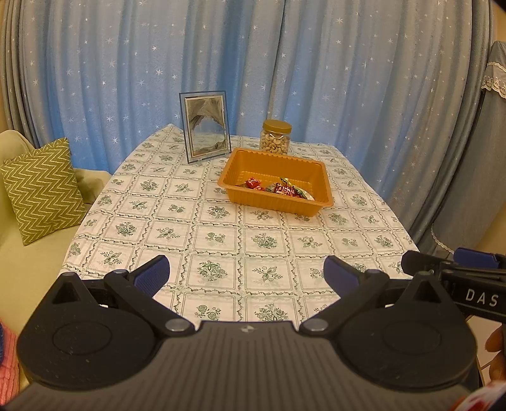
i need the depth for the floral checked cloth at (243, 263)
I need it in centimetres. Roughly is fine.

The floral checked cloth at (243, 263) lies at roughly 44 centimetres from the camera.

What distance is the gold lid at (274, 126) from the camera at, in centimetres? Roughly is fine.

The depth of the gold lid at (274, 126) is 72 centimetres.

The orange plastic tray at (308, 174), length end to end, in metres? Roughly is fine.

The longest visible dimension of the orange plastic tray at (308, 174) is 0.28 metres.

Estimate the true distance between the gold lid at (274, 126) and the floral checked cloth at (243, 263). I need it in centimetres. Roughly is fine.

The straight-line distance between the gold lid at (274, 126) and the floral checked cloth at (243, 263) is 46 centimetres.

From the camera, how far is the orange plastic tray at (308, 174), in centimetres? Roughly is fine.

The camera sees the orange plastic tray at (308, 174) at a depth of 69 centimetres.

